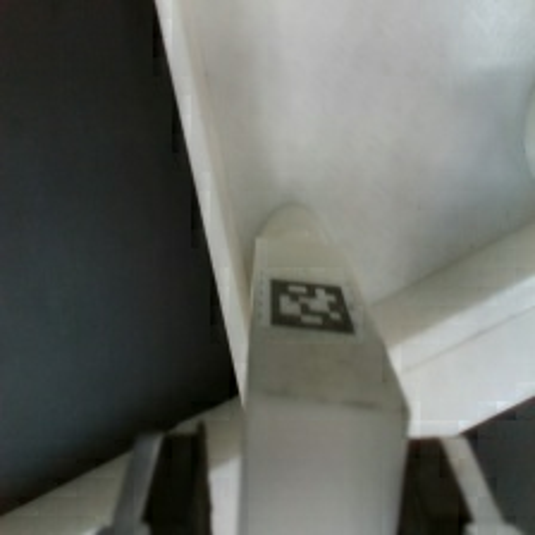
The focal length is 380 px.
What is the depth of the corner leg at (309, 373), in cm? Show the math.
True size ≈ 3.0 cm
Opposite edges: (250, 372), (395, 375)
Size in the image = √((395 - 250)² + (375 - 372)²) = 145 px
Depth = focal length × true size / size in the image = 380 × 3.0 / 145 = 7.9 cm
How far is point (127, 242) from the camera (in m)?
0.160
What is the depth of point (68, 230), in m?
0.159
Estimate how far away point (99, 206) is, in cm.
15.7
